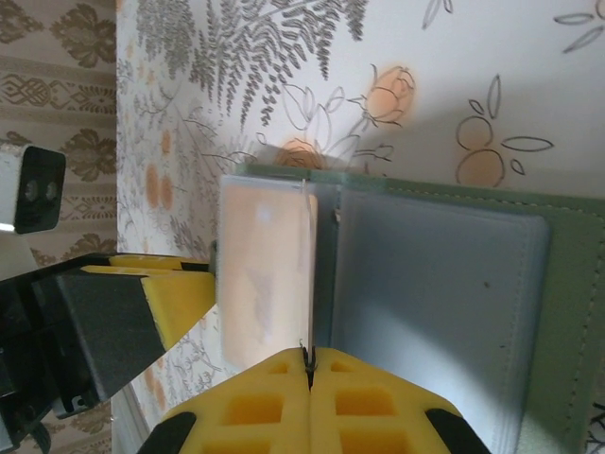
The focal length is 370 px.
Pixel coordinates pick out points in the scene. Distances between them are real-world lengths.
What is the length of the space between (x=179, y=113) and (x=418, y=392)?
25.0 centimetres

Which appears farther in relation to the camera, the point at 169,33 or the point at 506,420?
the point at 169,33

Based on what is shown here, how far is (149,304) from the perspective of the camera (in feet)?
0.535

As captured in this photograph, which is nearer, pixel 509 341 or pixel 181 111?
pixel 509 341

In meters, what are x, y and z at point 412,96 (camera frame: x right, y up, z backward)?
(0.032, 0.039, -0.110)

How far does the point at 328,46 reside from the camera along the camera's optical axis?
0.137m

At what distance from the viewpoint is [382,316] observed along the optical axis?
0.113m

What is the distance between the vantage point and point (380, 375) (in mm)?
75

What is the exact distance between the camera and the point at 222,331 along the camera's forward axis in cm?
17.8

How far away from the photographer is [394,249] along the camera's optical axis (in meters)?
0.108

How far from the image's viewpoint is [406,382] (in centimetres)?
7.1

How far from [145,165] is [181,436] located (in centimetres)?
32.4

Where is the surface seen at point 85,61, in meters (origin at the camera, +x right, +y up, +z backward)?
(-0.265, 0.199, -0.441)

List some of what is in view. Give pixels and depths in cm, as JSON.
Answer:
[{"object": "orange-yellow card", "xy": [265, 274], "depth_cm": 15.1}, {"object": "grey inner pocket", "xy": [435, 284], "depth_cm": 9.7}]

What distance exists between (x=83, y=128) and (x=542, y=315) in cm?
52.4

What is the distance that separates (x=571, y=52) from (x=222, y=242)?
0.140 meters

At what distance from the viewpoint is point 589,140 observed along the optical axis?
0.252 ft

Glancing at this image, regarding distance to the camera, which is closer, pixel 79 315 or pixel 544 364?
pixel 544 364
